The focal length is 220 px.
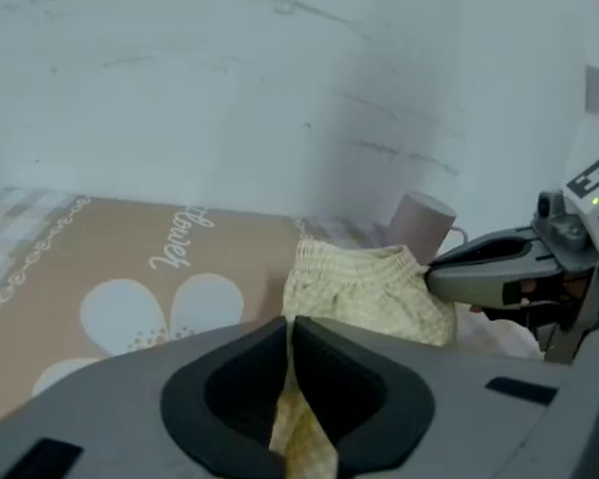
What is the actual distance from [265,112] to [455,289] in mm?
276

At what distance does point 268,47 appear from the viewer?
199mm

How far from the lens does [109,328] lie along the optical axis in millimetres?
123

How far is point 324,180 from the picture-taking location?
32.4 centimetres

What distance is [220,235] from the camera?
0.824 ft

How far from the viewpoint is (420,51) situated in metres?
0.241

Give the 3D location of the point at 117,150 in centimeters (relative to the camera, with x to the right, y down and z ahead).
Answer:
(-23.3, -11.0, 21.2)

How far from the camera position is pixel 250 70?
0.210m

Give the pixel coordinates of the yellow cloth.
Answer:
[303, 462]

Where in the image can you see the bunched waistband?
(356, 261)

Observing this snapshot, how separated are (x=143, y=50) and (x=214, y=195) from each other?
207 millimetres

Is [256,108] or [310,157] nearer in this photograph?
[256,108]

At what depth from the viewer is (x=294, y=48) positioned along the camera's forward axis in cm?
20.7

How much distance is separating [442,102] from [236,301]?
0.435 metres

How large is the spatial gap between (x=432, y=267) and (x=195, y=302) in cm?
20.4

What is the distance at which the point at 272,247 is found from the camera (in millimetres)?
263

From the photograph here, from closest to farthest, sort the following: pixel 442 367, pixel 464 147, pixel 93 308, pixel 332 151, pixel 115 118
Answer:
pixel 442 367 < pixel 93 308 < pixel 115 118 < pixel 332 151 < pixel 464 147

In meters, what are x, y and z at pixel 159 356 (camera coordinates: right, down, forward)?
(-0.050, 0.044, 0.067)

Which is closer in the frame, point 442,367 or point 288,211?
point 442,367
